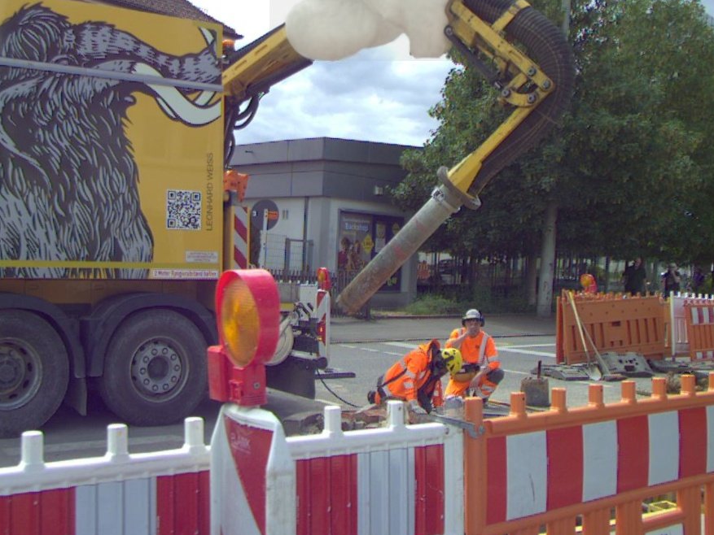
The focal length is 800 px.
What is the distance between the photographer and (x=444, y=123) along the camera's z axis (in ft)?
81.5

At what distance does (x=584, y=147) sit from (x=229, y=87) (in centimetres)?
1559

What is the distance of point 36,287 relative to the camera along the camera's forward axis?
689 centimetres

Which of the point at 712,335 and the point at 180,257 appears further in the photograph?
the point at 712,335

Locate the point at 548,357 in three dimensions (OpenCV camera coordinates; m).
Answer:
(2.85, 1.32, 12.88)

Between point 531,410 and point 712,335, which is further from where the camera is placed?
point 712,335

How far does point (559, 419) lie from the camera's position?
7.86 metres

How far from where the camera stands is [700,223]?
28147 millimetres

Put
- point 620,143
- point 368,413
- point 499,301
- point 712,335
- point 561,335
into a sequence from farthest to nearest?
point 499,301, point 620,143, point 712,335, point 561,335, point 368,413

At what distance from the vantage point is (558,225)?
23.7m

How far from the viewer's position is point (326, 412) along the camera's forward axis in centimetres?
707

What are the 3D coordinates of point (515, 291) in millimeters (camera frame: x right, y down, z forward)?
(4714, 712, 25542)

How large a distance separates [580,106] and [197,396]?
17775 millimetres

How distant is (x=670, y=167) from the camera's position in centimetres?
2255

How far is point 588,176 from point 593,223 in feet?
5.10

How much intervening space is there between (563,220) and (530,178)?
2078 mm

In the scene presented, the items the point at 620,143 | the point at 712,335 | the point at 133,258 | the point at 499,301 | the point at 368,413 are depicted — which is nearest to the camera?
the point at 133,258

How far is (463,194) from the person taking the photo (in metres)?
7.95

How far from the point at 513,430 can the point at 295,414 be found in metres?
1.97

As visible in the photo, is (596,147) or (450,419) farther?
(596,147)

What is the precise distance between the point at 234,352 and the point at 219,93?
11.2ft

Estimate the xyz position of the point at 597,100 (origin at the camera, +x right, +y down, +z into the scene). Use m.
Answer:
(6.58, -4.51, 23.90)

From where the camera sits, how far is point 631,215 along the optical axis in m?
23.4
